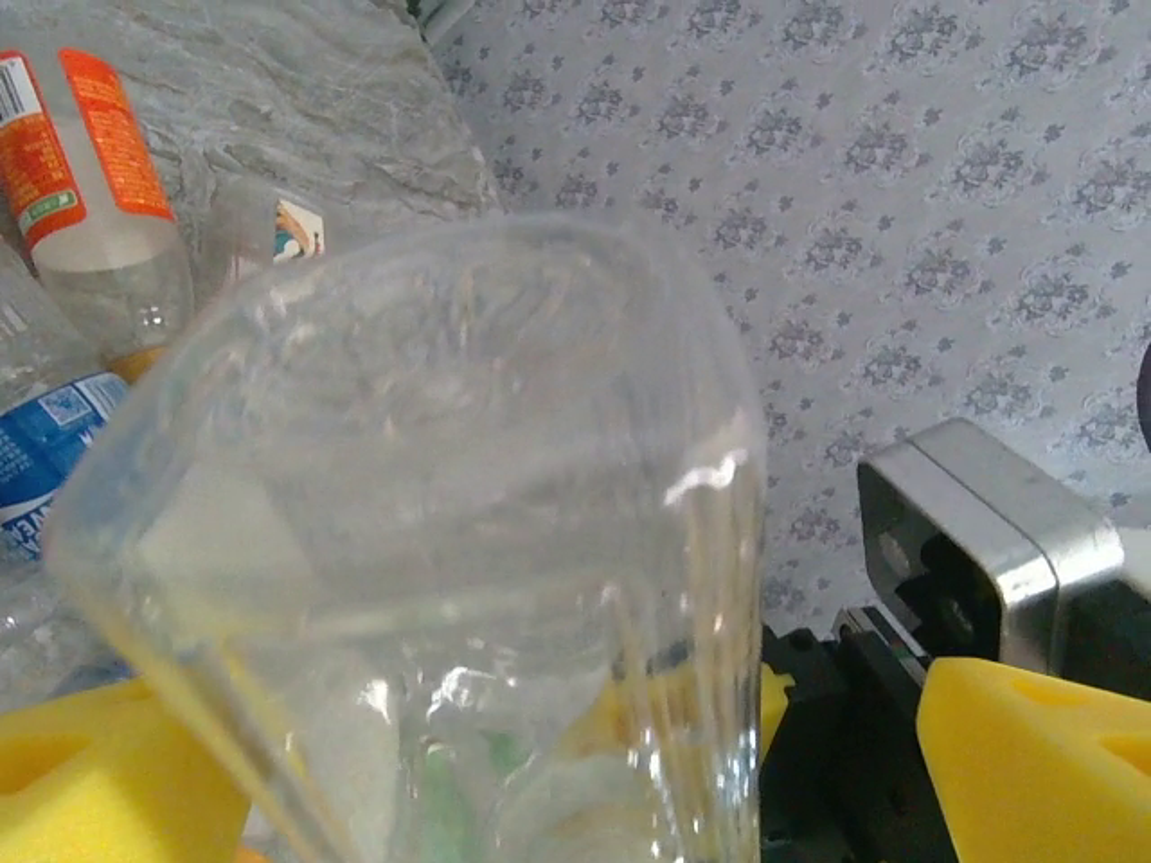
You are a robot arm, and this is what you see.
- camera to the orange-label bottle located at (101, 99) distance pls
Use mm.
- Close to 302 millimeters.
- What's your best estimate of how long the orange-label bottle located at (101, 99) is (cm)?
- I'd say 7.4 centimeters.
